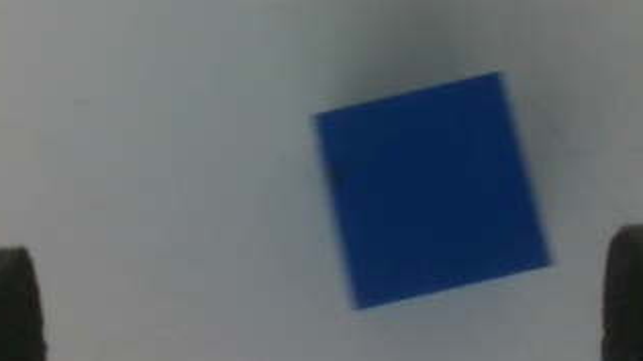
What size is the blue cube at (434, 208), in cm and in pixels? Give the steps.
Real span ≈ 4.9 cm
Opposite edges: (408, 95), (453, 285)
Apparent span = √((453 − 408)² + (285 − 95)²) = 195 px
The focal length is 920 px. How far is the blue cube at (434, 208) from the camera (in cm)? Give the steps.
Distance = focal length × real span / apparent span = 920 × 4.9 / 195 = 23.1 cm
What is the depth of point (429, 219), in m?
0.23
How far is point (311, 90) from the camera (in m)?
0.29
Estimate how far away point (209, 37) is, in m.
0.29
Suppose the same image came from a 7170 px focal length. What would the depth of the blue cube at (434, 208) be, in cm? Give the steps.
Distance = focal length × real span / apparent span = 7170 × 4.9 / 195 = 180.2 cm
